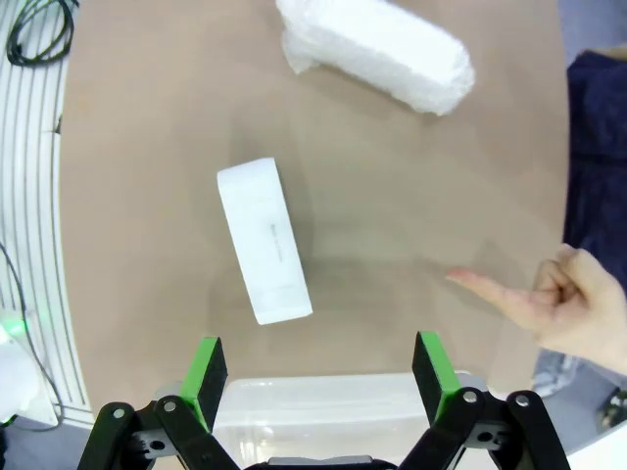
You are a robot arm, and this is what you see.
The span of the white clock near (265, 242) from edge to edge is 4.7 cm.
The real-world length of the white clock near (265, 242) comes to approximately 13.1 cm.
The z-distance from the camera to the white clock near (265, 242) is 27.5 cm.
